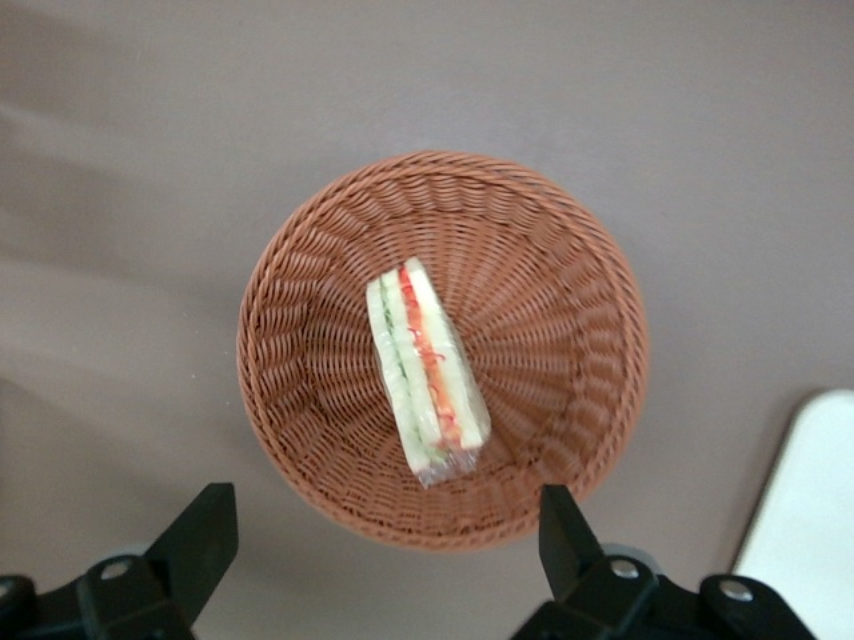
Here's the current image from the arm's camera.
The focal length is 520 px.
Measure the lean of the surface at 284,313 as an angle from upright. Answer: 29°
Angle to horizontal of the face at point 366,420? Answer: 6°
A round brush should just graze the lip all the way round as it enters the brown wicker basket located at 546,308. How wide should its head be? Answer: 10.8 inches
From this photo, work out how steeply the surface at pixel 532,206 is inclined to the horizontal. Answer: 67°
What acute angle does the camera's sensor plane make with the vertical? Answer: 81°
